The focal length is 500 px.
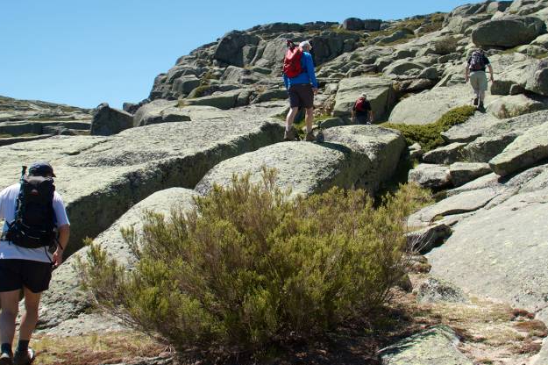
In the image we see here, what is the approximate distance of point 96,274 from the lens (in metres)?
5.23

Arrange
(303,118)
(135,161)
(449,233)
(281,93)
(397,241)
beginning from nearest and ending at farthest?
(397,241) < (449,233) < (135,161) < (303,118) < (281,93)

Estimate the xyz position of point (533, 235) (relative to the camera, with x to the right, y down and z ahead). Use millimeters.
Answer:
(3247, 661, 6458)

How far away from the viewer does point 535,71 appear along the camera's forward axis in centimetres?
1700

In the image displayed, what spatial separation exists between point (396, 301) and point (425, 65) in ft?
110

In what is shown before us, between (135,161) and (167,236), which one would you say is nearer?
(167,236)

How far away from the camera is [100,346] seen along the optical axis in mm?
5950

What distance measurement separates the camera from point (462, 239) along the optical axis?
7.61 metres

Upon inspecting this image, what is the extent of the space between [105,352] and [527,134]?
877cm

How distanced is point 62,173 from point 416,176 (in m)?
8.07

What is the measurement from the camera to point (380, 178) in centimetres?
1223

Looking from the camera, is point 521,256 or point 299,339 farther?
point 521,256

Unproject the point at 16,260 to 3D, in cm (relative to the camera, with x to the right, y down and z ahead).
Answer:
(-283, 85, 537)

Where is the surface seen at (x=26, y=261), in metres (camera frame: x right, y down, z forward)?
(-2.73, 0.88, 5.41)

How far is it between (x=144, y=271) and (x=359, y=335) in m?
2.31

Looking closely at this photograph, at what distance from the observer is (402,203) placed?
612cm

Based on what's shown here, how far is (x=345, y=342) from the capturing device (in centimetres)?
512

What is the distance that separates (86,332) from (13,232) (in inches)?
74.7

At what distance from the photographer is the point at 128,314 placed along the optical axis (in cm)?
524

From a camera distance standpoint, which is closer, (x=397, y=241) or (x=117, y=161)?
(x=397, y=241)

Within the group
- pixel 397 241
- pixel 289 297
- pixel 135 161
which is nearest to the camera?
pixel 289 297

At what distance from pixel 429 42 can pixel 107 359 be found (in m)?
49.9

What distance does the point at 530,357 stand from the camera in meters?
4.33
